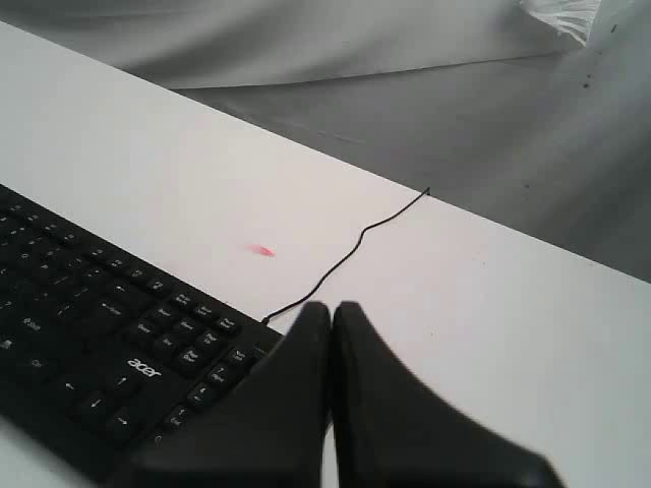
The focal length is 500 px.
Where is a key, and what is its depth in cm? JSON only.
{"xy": [201, 397], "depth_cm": 28.4}
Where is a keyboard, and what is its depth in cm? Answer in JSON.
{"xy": [118, 353], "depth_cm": 29.7}
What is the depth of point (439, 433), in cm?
6.2
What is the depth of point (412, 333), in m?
0.42
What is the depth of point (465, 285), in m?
0.51
